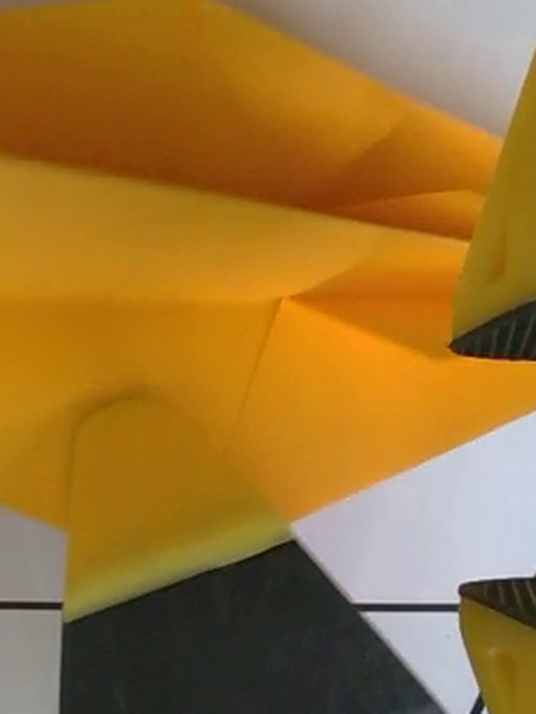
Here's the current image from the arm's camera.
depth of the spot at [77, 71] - 5.6 in
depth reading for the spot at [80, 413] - 5.8 in
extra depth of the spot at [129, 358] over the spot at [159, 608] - 1.6 in
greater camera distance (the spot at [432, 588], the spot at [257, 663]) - the spot at [432, 588]
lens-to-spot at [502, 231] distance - 3.2 in
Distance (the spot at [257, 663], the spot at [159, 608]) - 0.6 in
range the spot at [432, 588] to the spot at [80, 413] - 5.0 in
